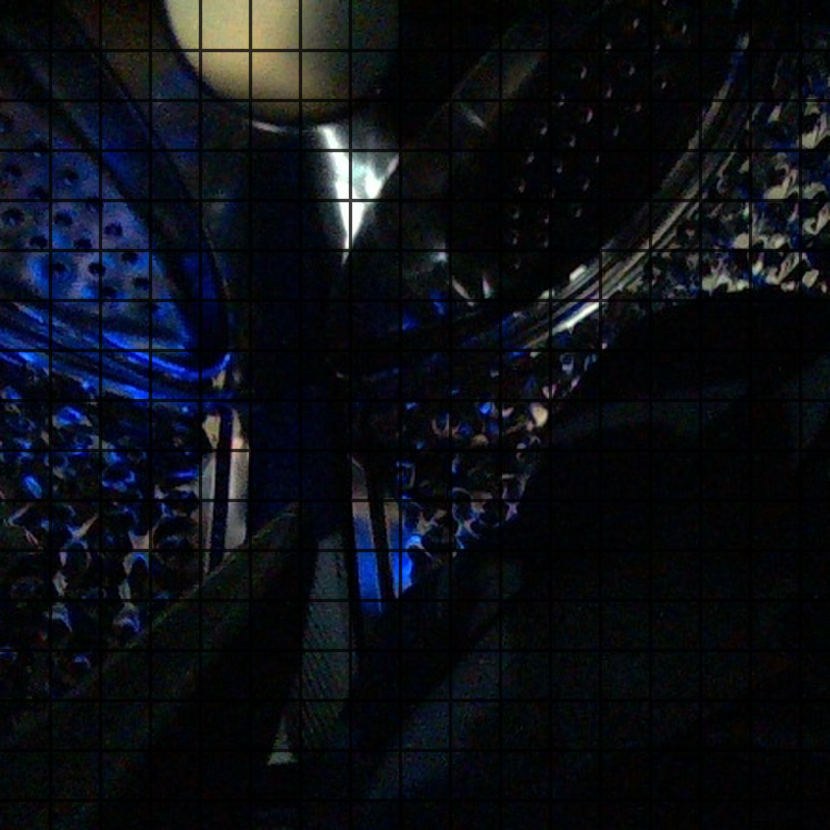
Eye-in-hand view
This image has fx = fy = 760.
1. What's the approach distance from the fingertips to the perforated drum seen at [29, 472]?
0.218 m along the approach axis.
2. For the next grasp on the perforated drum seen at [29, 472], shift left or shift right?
Left, I think.
